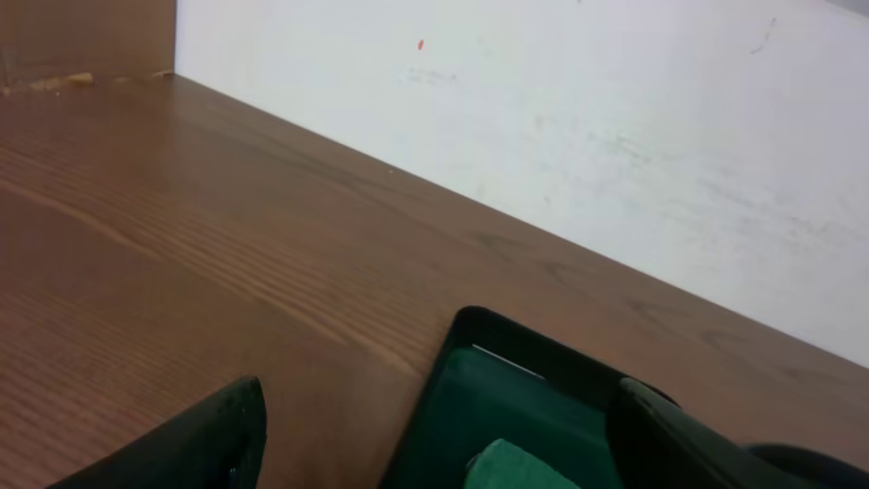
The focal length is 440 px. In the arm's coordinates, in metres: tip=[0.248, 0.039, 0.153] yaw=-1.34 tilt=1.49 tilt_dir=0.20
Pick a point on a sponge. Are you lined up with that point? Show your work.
Sponge: pixel (523, 467)
Spot straight below the gripper: below the picture
Error right in the picture: about 0.100 m
Error up in the picture: about 0.085 m
Picture right, in the arm's axes = (cos(yaw), sin(yaw)) = (cos(-1.34), sin(-1.34)) = (0.229, -0.973)
Picture up, in the arm's axes = (-sin(yaw), cos(yaw)) = (0.973, 0.229)
Move = error right * picture right + error up * picture up = 0.100 * (0.229, -0.973) + 0.085 * (0.973, 0.229) = (0.106, -0.078) m
Goal = tip + move = (0.248, 0.039) + (0.106, -0.078) = (0.354, -0.039) m
Length of the move = sqrt(0.106^2 + (-0.078)^2) = 0.132 m
Lined up (within 0.02 m)? 0.132 >= 0.02, so no
